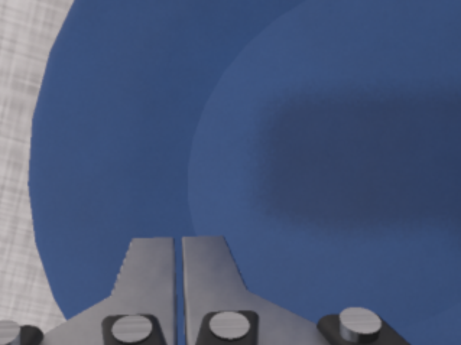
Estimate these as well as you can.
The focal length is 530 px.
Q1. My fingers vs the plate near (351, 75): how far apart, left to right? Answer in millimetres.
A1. right by 63

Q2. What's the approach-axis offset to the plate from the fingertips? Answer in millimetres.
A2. 108

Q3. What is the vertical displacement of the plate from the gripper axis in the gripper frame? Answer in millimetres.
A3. up by 7

